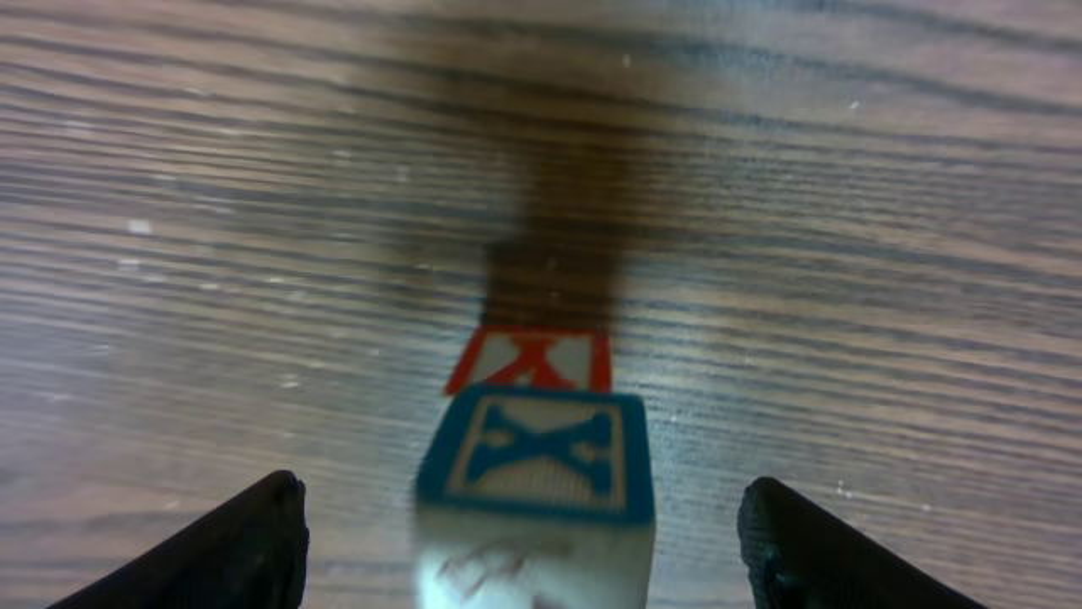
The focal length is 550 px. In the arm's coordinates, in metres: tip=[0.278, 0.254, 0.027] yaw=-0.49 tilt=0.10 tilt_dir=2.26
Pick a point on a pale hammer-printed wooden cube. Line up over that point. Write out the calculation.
Pale hammer-printed wooden cube: pixel (535, 488)
Spot straight below the gripper: (551, 394)
Error right in the image ≈ 0.002 m
Error up in the image ≈ 0.019 m (as if seen from straight overhead; perspective puts the point's pixel below the landing spot)
Image right, in the arm's axes = (cos(yaw), sin(yaw)) = (cos(-0.49), sin(-0.49)) = (0.882, -0.471)
Image up, in the arm's axes = (-sin(yaw), cos(yaw)) = (0.471, 0.882)
Move = error right × image right + error up × image up = 0.002 × (0.882, -0.471) + 0.019 × (0.471, 0.882) = (0.011, 0.016) m
Target = tip + move = (0.278, 0.254) + (0.011, 0.016) = (0.289, 0.270) m
Length of the move = √(0.011² + 0.016²) = 0.019 m
Lined up already (within 0.02 m)? 0.019 < 0.02, so yes
